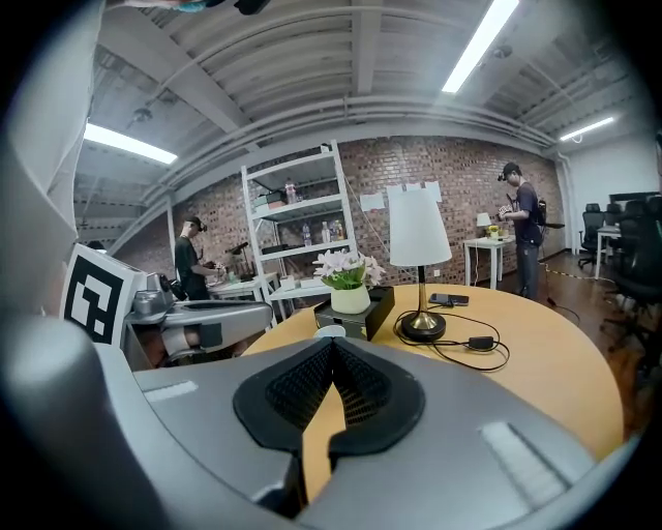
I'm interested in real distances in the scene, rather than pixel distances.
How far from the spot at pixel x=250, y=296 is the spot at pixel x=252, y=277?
398 millimeters
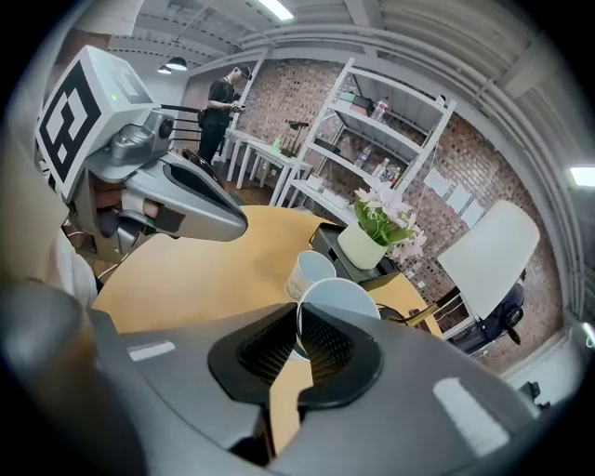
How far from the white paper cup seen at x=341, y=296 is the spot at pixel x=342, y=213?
1232 millimeters
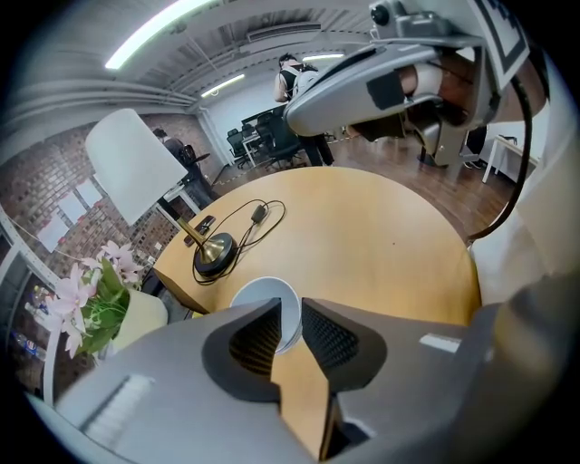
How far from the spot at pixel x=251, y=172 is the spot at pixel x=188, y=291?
3596 millimeters
